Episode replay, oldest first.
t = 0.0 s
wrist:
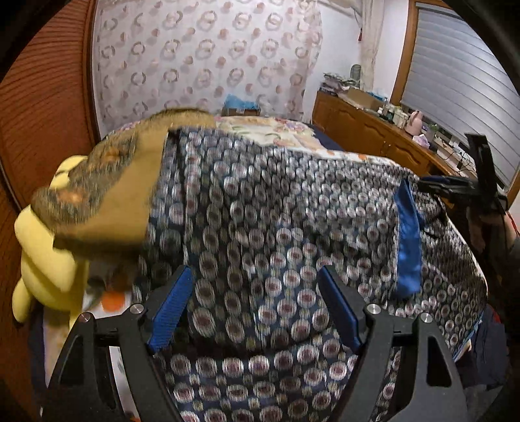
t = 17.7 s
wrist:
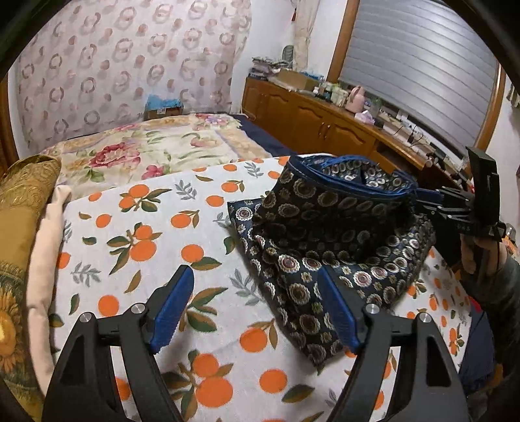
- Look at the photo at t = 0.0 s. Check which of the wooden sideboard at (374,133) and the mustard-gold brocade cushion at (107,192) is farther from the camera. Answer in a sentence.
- I'd go with the wooden sideboard.
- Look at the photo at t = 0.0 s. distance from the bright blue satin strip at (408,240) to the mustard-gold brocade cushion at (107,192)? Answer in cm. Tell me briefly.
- Best guess: 37.4 cm.
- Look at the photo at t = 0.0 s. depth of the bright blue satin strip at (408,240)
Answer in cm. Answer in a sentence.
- It's about 21.7 cm away.
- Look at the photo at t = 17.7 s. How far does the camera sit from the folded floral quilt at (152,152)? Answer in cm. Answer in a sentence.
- The depth is 79.2 cm.
